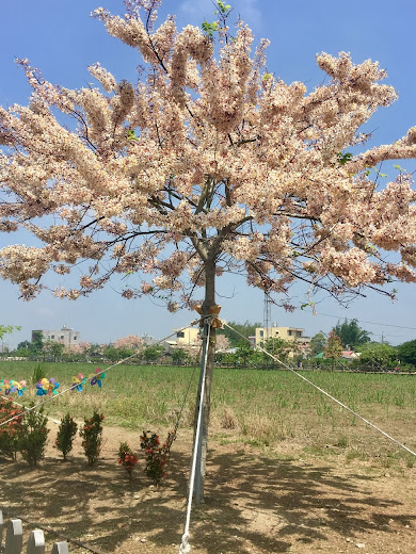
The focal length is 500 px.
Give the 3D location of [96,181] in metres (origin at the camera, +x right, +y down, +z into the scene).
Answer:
(-1.47, -1.27, 6.58)

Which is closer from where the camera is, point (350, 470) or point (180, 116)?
point (180, 116)

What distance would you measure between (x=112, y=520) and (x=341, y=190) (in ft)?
17.8

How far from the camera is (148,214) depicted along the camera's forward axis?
6.90 m

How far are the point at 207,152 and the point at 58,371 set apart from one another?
2137 inches

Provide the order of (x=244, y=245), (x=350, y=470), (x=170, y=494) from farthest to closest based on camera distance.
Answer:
(x=350, y=470) → (x=170, y=494) → (x=244, y=245)

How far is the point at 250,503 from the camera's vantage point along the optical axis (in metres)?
7.61

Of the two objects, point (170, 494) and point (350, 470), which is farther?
point (350, 470)

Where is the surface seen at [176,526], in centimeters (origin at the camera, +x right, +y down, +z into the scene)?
(-41, 326, 659)

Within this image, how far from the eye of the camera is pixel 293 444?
42.4 ft

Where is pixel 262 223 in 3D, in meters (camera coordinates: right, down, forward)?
(0.78, -0.77, 7.07)

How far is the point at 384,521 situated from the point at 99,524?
154 inches

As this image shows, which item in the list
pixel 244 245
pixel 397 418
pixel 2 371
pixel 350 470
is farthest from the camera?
pixel 2 371

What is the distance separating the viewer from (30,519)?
6984mm

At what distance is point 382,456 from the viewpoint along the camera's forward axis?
1177cm

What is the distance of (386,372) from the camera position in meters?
64.0

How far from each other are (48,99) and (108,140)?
197 centimetres

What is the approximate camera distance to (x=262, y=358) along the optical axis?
75.6m

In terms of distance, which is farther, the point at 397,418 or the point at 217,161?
the point at 397,418

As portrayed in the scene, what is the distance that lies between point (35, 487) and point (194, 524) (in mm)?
3504

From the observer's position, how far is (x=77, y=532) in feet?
21.1

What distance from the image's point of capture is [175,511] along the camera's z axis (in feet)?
23.9

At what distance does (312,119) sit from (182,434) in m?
9.06
